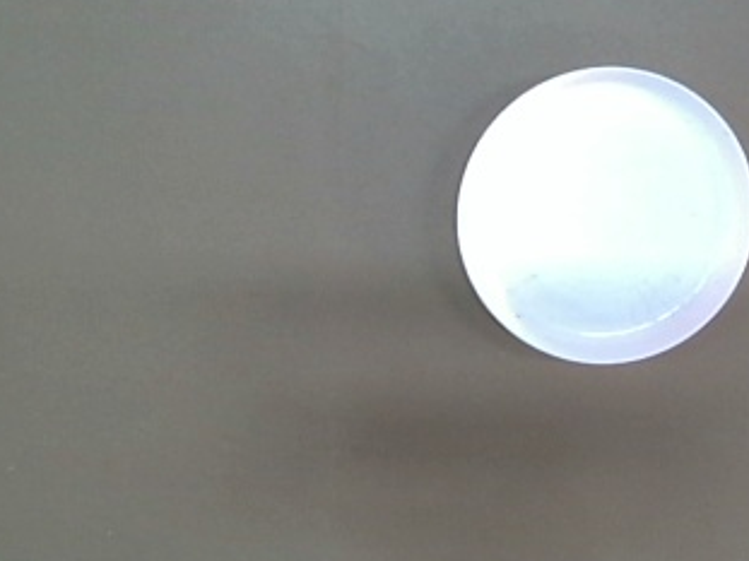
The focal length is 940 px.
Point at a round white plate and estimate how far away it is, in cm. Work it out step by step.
Pixel: (610, 213)
Opposite edges: (606, 68), (606, 364)
Apparent size = 364 - 68 = 296 px
Physical size ≈ 18.5 cm
Depth = focal length × physical size / apparent size = 940 × 18.5 / 296 = 58.8 cm
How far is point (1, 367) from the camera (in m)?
0.611
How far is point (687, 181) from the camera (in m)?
0.588
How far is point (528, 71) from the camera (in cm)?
57.9
